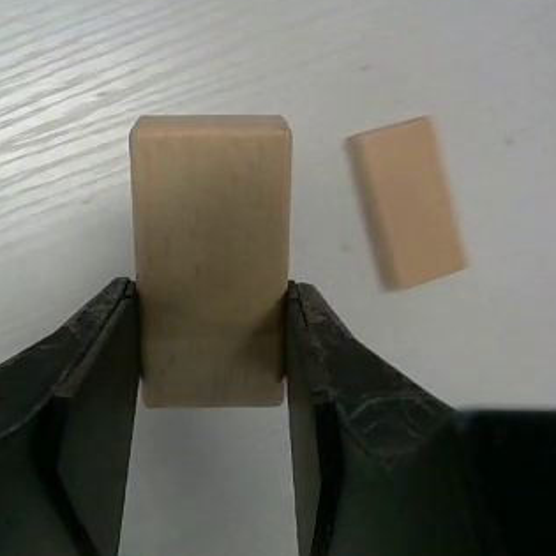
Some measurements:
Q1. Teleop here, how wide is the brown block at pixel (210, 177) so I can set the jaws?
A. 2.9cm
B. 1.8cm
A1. A

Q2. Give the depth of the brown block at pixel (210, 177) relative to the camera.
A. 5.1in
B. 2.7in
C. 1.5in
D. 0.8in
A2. A

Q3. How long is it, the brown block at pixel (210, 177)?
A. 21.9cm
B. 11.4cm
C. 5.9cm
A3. C

